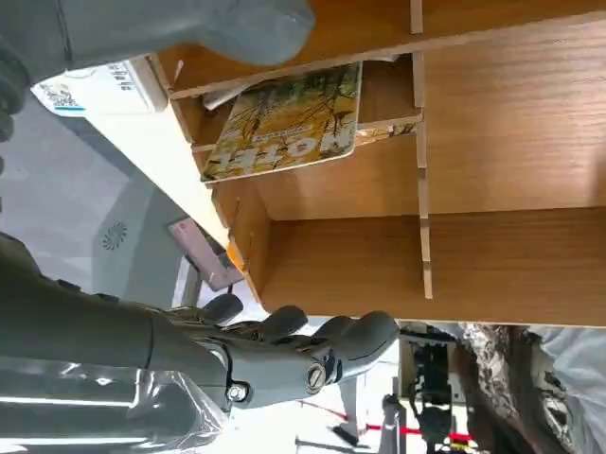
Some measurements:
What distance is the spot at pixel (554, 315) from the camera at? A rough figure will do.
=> Approx. 20 centimeters
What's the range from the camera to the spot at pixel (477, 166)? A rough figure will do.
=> Approx. 22 centimeters
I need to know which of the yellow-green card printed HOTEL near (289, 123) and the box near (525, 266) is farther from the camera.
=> The box
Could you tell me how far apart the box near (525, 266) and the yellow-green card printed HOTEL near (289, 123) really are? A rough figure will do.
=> Approx. 15 centimeters
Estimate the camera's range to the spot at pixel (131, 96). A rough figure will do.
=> Approx. 24 centimeters
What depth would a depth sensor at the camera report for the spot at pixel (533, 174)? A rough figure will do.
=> Approx. 21 centimeters
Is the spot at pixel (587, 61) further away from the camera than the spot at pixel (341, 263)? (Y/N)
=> N
